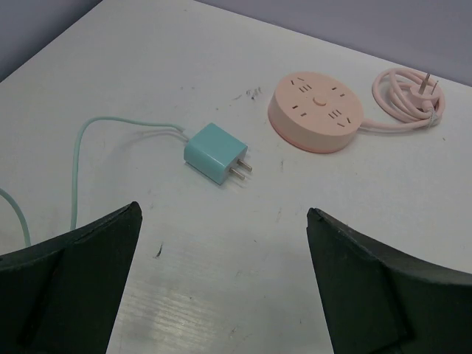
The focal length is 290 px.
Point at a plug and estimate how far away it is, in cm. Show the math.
Pixel: (214, 151)
Opposite edges: (206, 175), (232, 136)
Span in the image = sqrt((232 - 206)**2 + (175 - 136)**2) = 47 px
True span ~ 4.2 cm
Depth = focal length * true span / span in the image = 290 * 4.2 / 47 = 25.9 cm
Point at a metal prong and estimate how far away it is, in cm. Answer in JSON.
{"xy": [241, 162], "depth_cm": 26.8}
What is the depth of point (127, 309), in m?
0.20
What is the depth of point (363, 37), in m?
0.43
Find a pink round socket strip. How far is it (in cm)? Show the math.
Pixel: (315, 112)
Opposite edges: (274, 92), (355, 132)
Span in the image = sqrt((355 - 274)**2 + (132 - 92)**2) = 90 px
True span ~ 9.4 cm
Depth = focal length * true span / span in the image = 290 * 9.4 / 90 = 30.3 cm
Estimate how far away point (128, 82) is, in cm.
32.1
